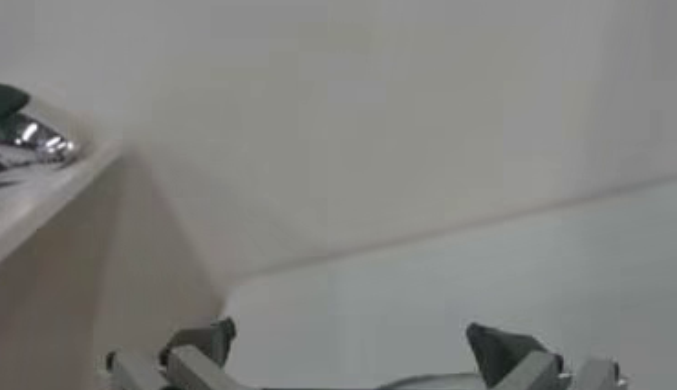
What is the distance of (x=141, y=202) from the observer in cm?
71.4

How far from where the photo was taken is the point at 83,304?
76.3 cm

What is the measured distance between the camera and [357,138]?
681 mm

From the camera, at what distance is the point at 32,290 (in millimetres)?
757

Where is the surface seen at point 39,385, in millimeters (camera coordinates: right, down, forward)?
(-404, 257, 807)

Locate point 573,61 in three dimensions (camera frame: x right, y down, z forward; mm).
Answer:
(254, -144, 649)

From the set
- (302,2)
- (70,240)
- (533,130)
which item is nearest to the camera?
(302,2)

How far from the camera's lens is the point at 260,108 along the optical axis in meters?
0.672

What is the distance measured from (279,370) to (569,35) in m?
0.455

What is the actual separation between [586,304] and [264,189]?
1.201ft

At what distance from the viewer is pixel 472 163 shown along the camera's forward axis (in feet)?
2.258

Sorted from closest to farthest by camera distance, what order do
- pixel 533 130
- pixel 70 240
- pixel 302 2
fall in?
pixel 302 2, pixel 533 130, pixel 70 240

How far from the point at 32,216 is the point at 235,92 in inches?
10.19

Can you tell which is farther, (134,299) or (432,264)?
(134,299)

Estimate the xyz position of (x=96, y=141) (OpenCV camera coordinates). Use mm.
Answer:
(-277, -61, 681)

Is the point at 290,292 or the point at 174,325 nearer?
the point at 290,292

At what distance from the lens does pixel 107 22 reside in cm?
64.2

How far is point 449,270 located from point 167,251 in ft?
1.118

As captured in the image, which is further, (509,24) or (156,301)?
(156,301)

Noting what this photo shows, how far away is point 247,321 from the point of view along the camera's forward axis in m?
0.639

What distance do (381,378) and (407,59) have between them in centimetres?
33.4

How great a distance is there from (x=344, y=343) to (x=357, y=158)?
221 mm

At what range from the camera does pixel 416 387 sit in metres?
0.480
